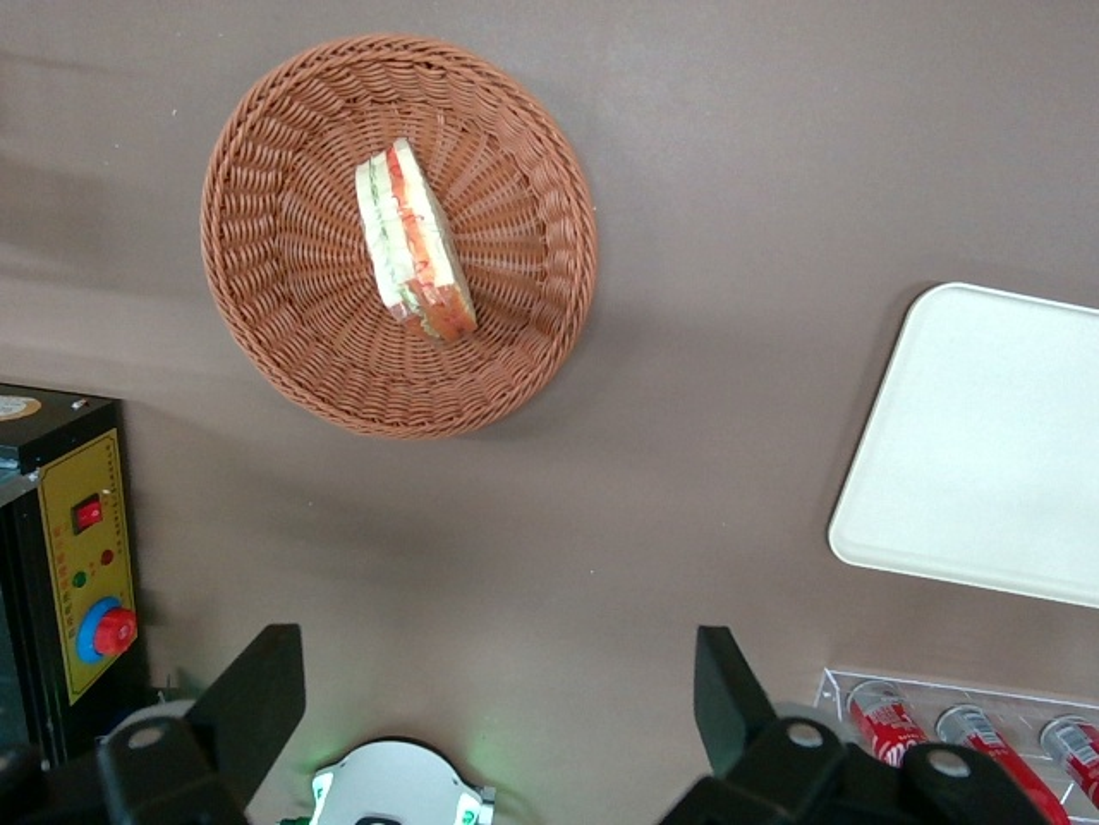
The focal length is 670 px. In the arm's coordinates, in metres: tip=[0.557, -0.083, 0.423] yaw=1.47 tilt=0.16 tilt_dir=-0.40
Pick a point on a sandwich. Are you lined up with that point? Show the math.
Sandwich: at (414, 239)
Spot straight below the gripper: (557, 340)
Gap right in the picture ≈ -0.093 m
Gap up in the picture ≈ 0.078 m
Picture right, in the arm's axes = (cos(yaw), sin(yaw)) = (cos(1.47), sin(1.47)) = (0.101, 0.995)
Picture up, in the arm's axes = (-sin(yaw), cos(yaw)) = (-0.995, 0.101)
Move = gap right × picture right + gap up × picture up = -0.093 × (0.101, 0.995) + 0.078 × (-0.995, 0.101) = (-0.087, -0.085) m
New position = tip + move = (0.557, -0.083) + (-0.087, -0.085) = (0.470, -0.168) m
Distance to move = √((-0.087)² + (-0.085)²) = 0.122 m
Lined up (within 0.02 m)? 0.122 ≥ 0.02, so no
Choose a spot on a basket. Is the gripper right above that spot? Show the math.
Basket: at (275, 342)
Spot straight below the gripper: (557, 340)
Gap right in the picture ≈ -0.228 m
Gap up in the picture ≈ -0.004 m
Picture right, in the arm's axes = (cos(yaw), sin(yaw)) = (cos(1.47), sin(1.47)) = (0.101, 0.995)
Picture up, in the arm's axes = (-sin(yaw), cos(yaw)) = (-0.995, 0.101)
Move = gap right × picture right + gap up × picture up = -0.228 × (0.101, 0.995) + (-0.004) × (-0.995, 0.101) = (-0.019, -0.227) m
New position = tip + move = (0.557, -0.083) + (-0.019, -0.227) = (0.538, -0.310) m
Distance to move = √((-0.019)² + (-0.227)²) = 0.228 m
Lined up (within 0.02 m)? 0.228 ≥ 0.02, so no
